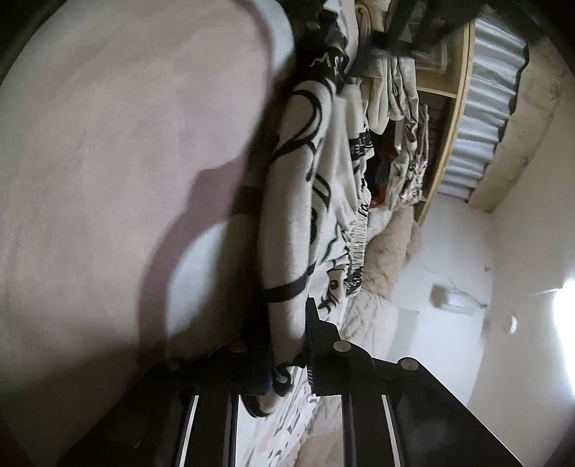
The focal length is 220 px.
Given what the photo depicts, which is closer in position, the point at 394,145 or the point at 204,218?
the point at 204,218

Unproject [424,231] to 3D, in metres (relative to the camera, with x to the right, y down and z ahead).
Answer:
(0.973, -0.105, 1.370)

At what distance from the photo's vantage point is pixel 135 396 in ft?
0.154

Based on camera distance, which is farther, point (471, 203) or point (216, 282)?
point (471, 203)

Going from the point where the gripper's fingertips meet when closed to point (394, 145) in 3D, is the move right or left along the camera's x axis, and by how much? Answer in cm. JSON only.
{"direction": "right", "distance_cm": 25.9}

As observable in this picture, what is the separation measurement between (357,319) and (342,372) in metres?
0.810

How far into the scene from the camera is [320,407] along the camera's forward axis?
2.235ft

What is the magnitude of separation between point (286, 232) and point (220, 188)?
1.32 inches

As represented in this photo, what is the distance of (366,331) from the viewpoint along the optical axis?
0.813m

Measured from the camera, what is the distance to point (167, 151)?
59 millimetres

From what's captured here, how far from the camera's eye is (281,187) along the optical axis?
0.308 feet

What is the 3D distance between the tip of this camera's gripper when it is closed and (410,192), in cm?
61.7

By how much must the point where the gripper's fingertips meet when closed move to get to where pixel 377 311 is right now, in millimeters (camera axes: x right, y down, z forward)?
(371, 242, 725)

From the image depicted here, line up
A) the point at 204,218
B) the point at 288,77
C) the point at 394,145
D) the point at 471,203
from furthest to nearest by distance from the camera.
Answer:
the point at 471,203 → the point at 394,145 → the point at 288,77 → the point at 204,218

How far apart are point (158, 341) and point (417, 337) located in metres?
1.461

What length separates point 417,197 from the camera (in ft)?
2.032

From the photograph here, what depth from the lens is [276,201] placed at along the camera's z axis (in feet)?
0.309

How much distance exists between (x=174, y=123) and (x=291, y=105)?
0.064m

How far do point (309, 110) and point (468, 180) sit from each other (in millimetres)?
1613

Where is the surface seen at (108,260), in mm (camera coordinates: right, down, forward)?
(-52, 4, 47)

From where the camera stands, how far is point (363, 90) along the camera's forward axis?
0.903ft

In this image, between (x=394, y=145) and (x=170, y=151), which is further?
(x=394, y=145)

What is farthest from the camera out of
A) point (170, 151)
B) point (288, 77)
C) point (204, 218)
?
point (288, 77)

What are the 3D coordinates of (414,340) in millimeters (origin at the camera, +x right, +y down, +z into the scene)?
(782, 594, 1123)

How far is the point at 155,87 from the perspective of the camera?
0.045m

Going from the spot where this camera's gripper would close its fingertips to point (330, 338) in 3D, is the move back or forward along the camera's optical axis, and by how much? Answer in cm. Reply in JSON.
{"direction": "back", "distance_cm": 4.2}

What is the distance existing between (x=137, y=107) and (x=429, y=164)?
1.160 meters
